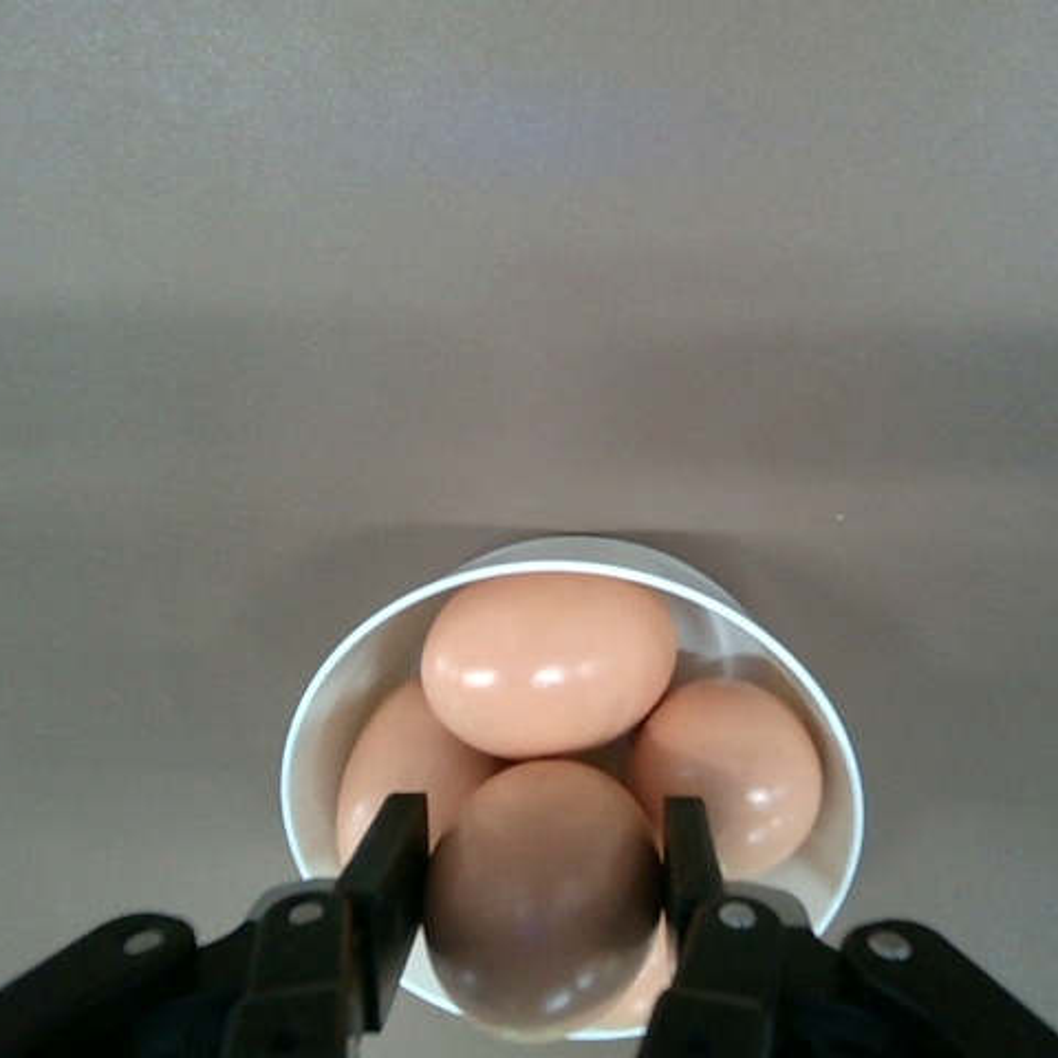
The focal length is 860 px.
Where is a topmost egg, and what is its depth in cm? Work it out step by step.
Position in the image: (543, 662)
Endpoints: (422, 665), (673, 665)
Size in pixels = 673 - 422 = 251 px
True size: about 4.9 cm
Distance = focal length * true size / size in pixels = 860 * 4.9 / 251 = 16.8 cm
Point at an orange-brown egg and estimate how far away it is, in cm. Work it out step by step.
Position in the image: (547, 871)
Endpoints: (471, 1014), (617, 783)
Size in pixels = sqrt((617 - 471)^2 + (1014 - 783)^2) = 273 px
True size: about 4.4 cm
Distance = focal length * true size / size in pixels = 860 * 4.4 / 273 = 13.9 cm
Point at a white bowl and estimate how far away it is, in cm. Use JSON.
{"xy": [719, 638], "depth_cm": 18.8}
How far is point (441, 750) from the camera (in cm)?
17.1
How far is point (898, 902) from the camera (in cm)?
23.1
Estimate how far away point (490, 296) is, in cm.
18.2
